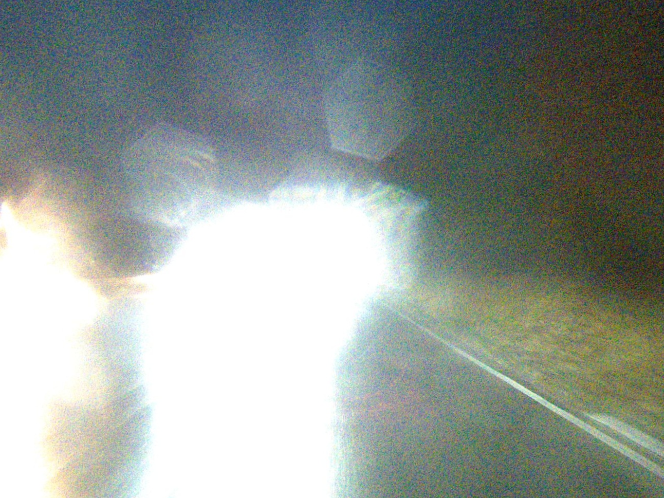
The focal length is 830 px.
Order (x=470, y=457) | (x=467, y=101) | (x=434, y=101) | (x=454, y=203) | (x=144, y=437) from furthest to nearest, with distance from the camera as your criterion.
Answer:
(x=434, y=101), (x=467, y=101), (x=454, y=203), (x=144, y=437), (x=470, y=457)

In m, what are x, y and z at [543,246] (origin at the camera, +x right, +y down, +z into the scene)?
(7.27, -0.09, 28.16)

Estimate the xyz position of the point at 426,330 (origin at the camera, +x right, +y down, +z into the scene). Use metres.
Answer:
(2.33, 1.90, 20.29)

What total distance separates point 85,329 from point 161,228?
44455 millimetres

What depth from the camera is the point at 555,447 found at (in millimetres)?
7177

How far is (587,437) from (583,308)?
31.5 ft

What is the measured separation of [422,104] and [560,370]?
47.6 meters

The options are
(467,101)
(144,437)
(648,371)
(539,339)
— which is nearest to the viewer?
(144,437)

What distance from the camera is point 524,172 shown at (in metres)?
31.7

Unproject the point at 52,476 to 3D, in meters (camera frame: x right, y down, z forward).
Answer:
(-2.04, 1.58, 6.12)

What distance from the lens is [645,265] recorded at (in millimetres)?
15235

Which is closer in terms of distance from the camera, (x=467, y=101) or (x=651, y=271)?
(x=651, y=271)

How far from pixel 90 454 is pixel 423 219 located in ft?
162

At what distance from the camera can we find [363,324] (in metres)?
21.7

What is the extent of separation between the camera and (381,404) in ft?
30.1

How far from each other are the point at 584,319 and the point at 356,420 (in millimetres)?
8726

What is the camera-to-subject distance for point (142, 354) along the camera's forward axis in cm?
1402

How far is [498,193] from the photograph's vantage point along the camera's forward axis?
32692 millimetres

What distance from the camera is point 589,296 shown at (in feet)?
57.4

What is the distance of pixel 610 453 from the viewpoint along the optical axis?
274 inches

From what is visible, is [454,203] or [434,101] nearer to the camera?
[454,203]

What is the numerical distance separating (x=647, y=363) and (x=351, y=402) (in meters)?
4.62

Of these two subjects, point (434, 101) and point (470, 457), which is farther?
point (434, 101)
